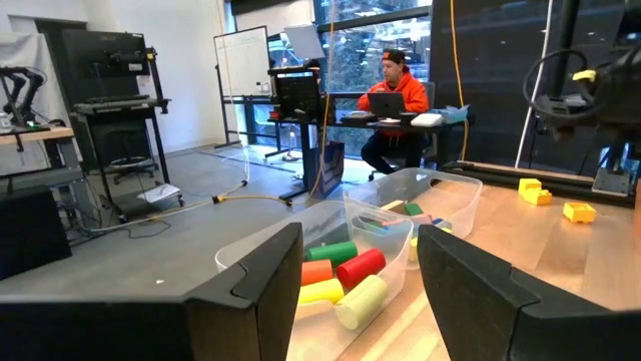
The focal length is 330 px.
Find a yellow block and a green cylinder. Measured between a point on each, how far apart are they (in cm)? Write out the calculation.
Yellow block: at (362, 302), depth: about 32.7 cm
Green cylinder: at (339, 252), depth: about 41.0 cm
Offset in the image plane: about 3.8 cm
Depth offset = 41.0 - 32.7 = 8.3 cm
Distance = sqrt(offset in the image plane^2 + depth offset^2) = sqrt(3.8^2 + 8.3^2) = 9.1 cm
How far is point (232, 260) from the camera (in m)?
0.333
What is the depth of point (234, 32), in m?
3.994
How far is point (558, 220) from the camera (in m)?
0.540
